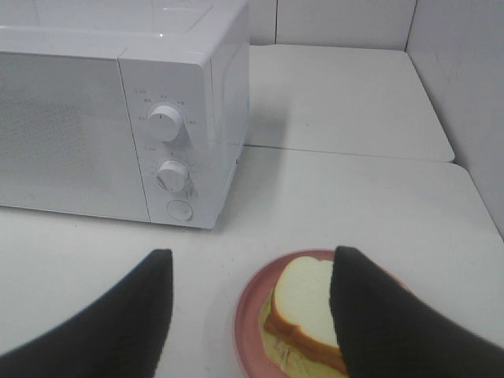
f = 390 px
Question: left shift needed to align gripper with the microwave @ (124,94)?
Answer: yes

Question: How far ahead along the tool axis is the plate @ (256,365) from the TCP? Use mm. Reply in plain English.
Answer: Estimated 197 millimeters.

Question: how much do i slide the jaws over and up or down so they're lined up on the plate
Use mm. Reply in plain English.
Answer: That's 8 millimeters to the right and 243 millimeters down.

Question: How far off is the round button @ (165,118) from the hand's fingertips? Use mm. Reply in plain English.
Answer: 335 millimeters away.

